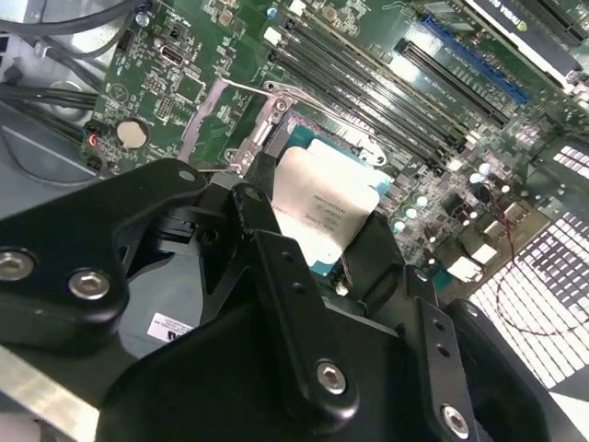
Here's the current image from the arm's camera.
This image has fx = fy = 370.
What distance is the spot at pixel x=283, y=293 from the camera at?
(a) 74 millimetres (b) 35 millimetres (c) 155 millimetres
(a) 74 millimetres
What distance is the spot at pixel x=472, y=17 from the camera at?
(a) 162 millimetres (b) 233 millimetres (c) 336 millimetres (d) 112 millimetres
(a) 162 millimetres
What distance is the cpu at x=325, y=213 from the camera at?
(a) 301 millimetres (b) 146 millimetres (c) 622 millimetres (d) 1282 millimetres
(b) 146 millimetres
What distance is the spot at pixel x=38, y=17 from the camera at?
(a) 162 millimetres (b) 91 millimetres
(a) 162 millimetres
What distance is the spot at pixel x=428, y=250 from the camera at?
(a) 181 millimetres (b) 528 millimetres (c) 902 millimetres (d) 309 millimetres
(d) 309 millimetres
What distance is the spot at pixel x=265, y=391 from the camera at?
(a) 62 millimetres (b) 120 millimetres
(a) 62 millimetres
